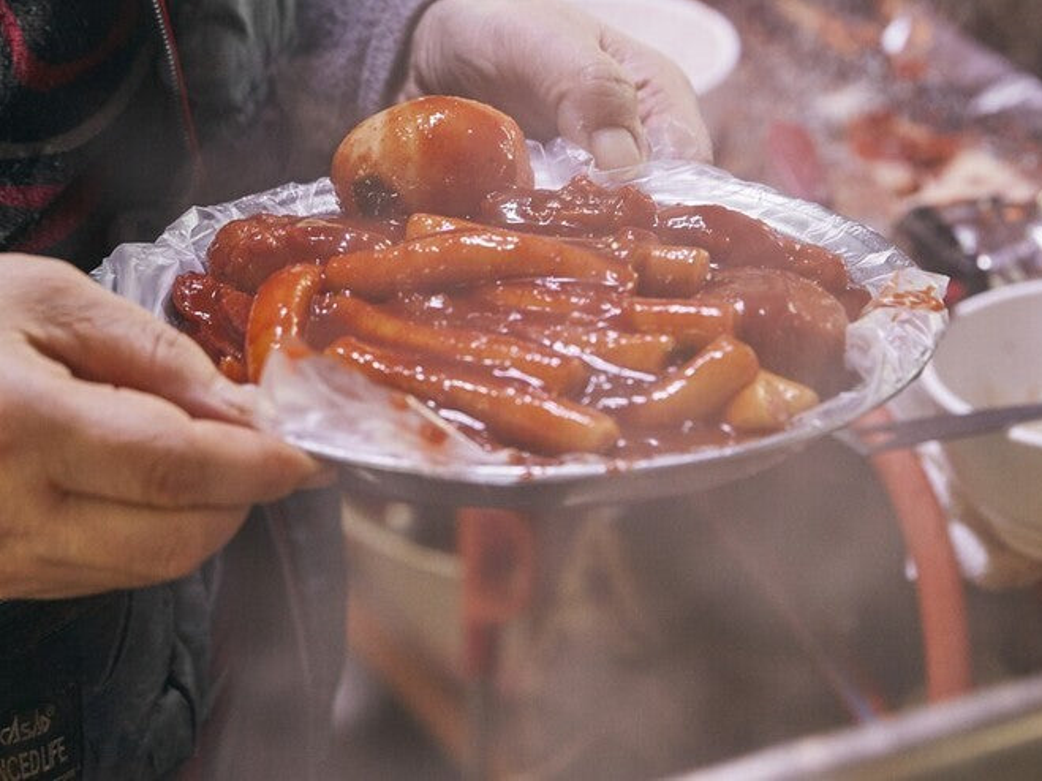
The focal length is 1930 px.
Let me check the distance from the food container seen at (489, 478) to the point at (261, 577).
A: 43.3 centimeters
B: 25.5 centimeters
C: 15.0 centimeters
D: 8.8 centimeters
-> B
Let me check the distance from the point at (380, 196) to the point at (705, 418).
A: 26.5 centimeters
B: 8.1 centimeters
C: 47.9 centimeters
D: 14.7 centimeters
-> D
Could you check which is nearer to the camera, the point at (380, 196) or the food container seen at (489, 478)?
A: the point at (380, 196)
B: the food container seen at (489, 478)
-> B
Give me the depth of the point at (386, 462).
A: 27.2 centimeters
B: 52.9 centimeters
-> B
I need to know: is the point at (705, 418) nearer the camera than the point at (261, 577) is?
A: Yes
B: No
-> A
